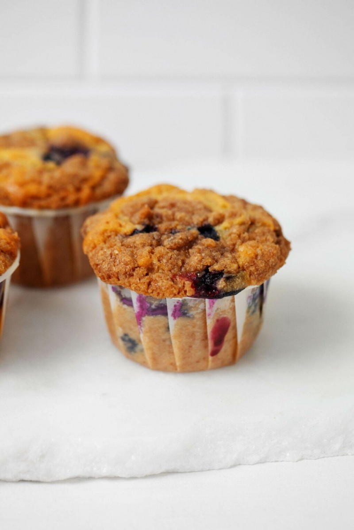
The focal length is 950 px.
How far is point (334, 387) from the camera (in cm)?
35.2
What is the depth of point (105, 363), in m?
0.370
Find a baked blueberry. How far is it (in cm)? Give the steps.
Position in the image: (63, 153)
Opposite edges: (42, 157), (88, 149)
Span in pixels = sqrt((88 - 42)**2 + (157 - 149)**2) = 47 px
True span ~ 2.1 cm
Distance = focal length * true span / span in pixels = 950 * 2.1 / 47 = 42.4 cm
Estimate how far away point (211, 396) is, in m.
0.351
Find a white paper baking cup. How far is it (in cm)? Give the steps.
Position in the image: (184, 328)
Opposite edges: (108, 326), (259, 328)
Span in pixels = sqrt((259 - 108)**2 + (328 - 326)**2) = 151 px
True span ~ 5.7 cm
Distance = focal length * true span / span in pixels = 950 * 5.7 / 151 = 35.9 cm
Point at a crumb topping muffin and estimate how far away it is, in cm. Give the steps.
Position in the image: (184, 243)
Opposite edges: (84, 240), (288, 246)
Span in pixels = sqrt((288 - 84)**2 + (246 - 240)**2) = 204 px
True span ~ 7.6 cm
Distance = focal length * true span / span in pixels = 950 * 7.6 / 204 = 35.4 cm
